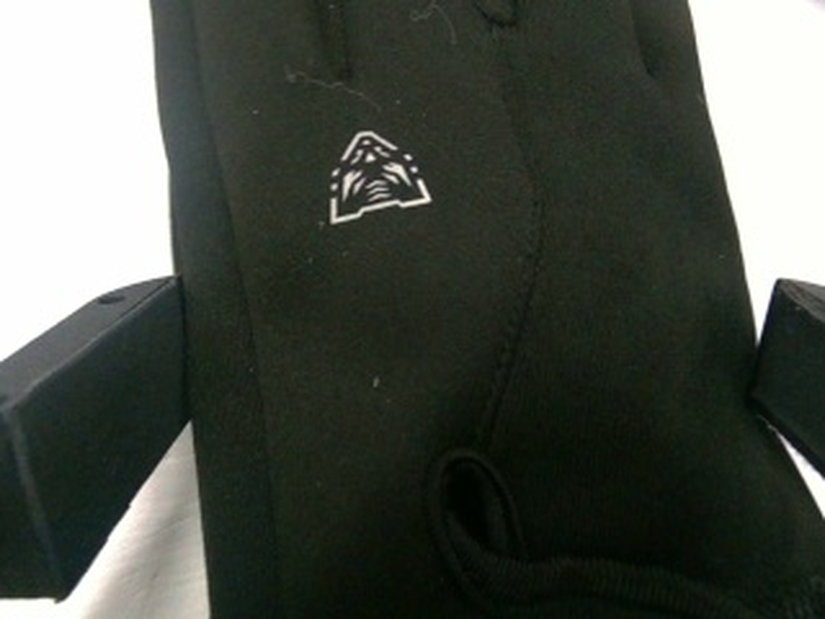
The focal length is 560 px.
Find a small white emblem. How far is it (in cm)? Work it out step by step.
Pixel: (377, 181)
Endpoints: (330, 182), (413, 163)
Span in pixels = √((413 - 330)² + (182 - 163)²) = 85 px
Real span ≈ 1.5 cm
Distance from the camera = focal length · real span / span in pixels = 560 · 1.5 / 85 = 9.9 cm
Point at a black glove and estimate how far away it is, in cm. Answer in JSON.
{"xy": [460, 321], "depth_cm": 9.1}
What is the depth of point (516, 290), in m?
0.09
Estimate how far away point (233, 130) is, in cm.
10.3
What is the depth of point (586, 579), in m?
0.08
